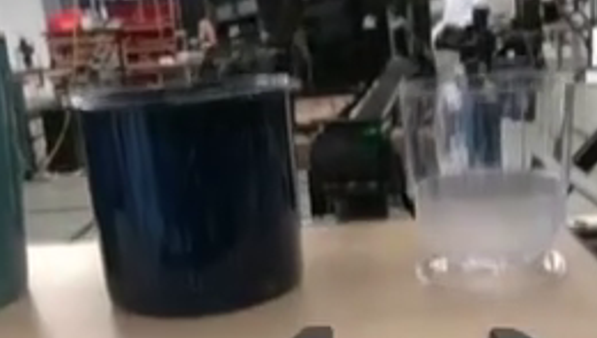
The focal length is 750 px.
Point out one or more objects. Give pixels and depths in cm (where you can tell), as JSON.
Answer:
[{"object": "dark mug", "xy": [189, 196], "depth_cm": 28.6}, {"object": "glass", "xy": [490, 173]}]

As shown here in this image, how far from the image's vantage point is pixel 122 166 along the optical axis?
287 millimetres

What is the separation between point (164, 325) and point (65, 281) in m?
0.089

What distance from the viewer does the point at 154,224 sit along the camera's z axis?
291 millimetres

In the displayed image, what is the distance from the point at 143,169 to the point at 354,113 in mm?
439

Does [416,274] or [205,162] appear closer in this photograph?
[205,162]

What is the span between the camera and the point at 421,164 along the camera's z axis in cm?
31.1

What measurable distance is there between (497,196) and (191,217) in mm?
120

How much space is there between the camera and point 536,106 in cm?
29.2

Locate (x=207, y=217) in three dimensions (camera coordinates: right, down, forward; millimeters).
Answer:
(-34, 19, 290)

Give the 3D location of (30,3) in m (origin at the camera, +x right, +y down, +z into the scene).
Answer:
(-1.645, -1.010, 4.843)

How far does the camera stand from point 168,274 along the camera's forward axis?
0.971ft

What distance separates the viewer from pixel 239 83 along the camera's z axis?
30.0cm

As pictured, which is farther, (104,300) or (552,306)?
(104,300)

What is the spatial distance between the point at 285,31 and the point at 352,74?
78 mm

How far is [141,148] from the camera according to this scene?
0.281 meters

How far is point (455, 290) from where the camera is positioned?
299 mm
